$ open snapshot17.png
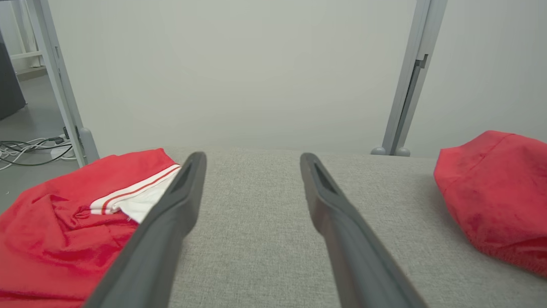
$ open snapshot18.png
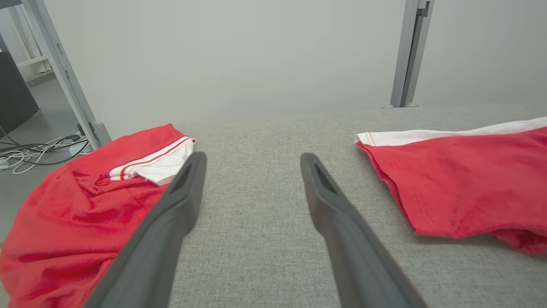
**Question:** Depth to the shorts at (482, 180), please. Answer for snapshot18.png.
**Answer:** 8.0 inches

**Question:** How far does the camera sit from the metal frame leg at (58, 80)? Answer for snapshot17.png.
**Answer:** 29.3 inches

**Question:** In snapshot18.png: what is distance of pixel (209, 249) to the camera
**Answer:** 8.5 inches

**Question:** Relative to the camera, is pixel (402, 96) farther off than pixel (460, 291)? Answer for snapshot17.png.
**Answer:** yes

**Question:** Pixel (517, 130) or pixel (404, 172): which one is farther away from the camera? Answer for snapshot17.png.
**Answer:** pixel (517, 130)

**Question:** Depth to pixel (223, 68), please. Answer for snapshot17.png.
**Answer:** 25.6 inches

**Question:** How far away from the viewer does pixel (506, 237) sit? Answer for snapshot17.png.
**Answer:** 8.5 inches

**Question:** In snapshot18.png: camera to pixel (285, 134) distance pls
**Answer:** 14.8 inches

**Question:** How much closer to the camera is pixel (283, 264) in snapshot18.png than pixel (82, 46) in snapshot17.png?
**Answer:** 17.7 inches

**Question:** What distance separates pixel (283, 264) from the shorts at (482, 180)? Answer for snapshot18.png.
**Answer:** 6.8 inches

